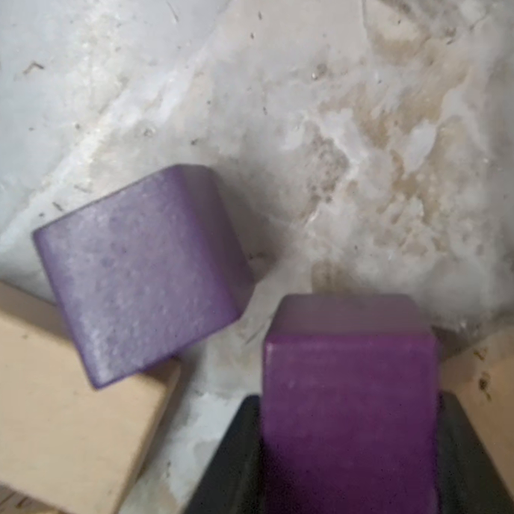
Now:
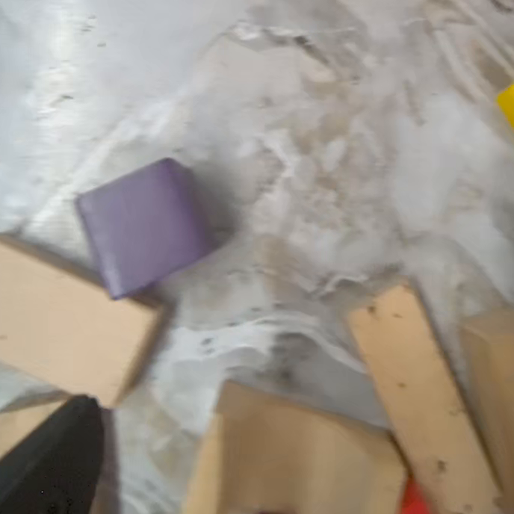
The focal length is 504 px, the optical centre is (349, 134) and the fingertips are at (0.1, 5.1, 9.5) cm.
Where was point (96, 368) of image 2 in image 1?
[81, 473]
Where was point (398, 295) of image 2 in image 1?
out of view
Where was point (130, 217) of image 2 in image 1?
[121, 259]
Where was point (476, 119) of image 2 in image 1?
out of view
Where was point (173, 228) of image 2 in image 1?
[186, 275]
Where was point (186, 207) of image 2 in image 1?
[205, 242]
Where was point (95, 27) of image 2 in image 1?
out of view
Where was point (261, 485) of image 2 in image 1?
out of view
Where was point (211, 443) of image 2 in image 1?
out of view
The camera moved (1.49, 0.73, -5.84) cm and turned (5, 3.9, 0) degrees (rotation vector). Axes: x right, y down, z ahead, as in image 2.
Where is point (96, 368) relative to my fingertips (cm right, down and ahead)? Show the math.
Same point in image 1: (81, 473)
Lens distortion: small
Without the rotation = (81, 473) rotated by (-5, -3.9, 0) degrees = (15, 558)
Disparity in y = 558 - 368 = 190 px
Pixels from centre = 558 - 134 = 424 px
Depth = (focal length * move down - pixels from centre * move ahead) / disparity = (504 * 0.73 - 424 * (-5.84)) / 190 = (367.92 - (-2476.16)) / 190 = 2844.08 / 190 = 15.0 cm
Right of the camera ~ -7.6 cm
Down from the camera ~ 6.5 cm
From the fingertips = (right, down, depth) - fingertips = (-7.6, 6.5, 15.0) - (0.1, 5.1, 9.5) = (-7.7, 1.4, 5.5) cm
Between the fingers? no
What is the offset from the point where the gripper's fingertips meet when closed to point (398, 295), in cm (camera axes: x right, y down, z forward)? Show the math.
Same point in image 1: out of view, so can't triangulate
Estimated depth ~ 17.0 cm
Right of the camera ~ 1.7 cm
Down from the camera ~ 5.1 cm
From the fingertips = (right, down, depth) - fingertips = (1.7, 5.1, 17.0) - (0.1, 5.1, 9.5) = (1.6, 0.0, 7.5) cm
Between the fingers? no
